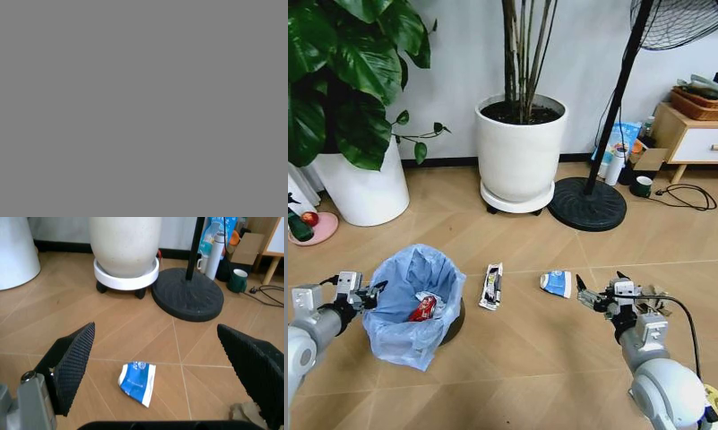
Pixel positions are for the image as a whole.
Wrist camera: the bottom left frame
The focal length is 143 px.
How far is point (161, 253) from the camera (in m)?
1.179
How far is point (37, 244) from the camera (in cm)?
114.9
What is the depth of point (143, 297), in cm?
82.4
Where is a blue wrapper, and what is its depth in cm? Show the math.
Location: (137, 382)
Opposite edges: (119, 378), (152, 386)
Size in pixels = √((152 - 119)² + (386 - 378)²) = 34 px
True size ≈ 11.1 cm
Distance = focal length · true size / size in pixels = 143 · 11.1 / 34 = 46.7 cm
